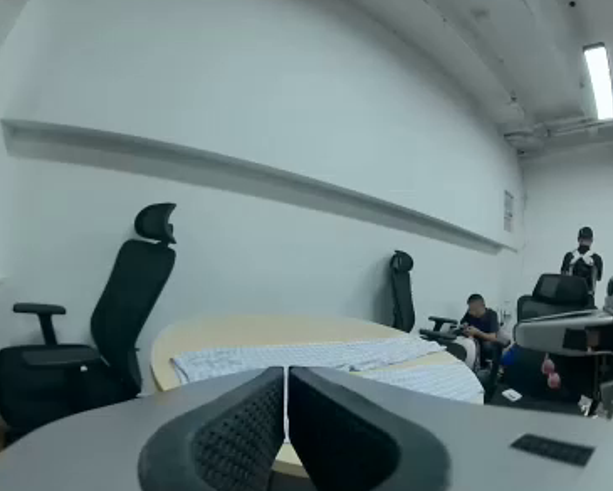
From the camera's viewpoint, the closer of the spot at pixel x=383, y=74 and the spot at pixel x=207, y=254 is the spot at pixel x=207, y=254.
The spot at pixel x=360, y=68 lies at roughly 1.69 metres from the camera.
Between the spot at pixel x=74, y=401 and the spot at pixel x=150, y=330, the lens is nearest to the spot at pixel x=74, y=401.
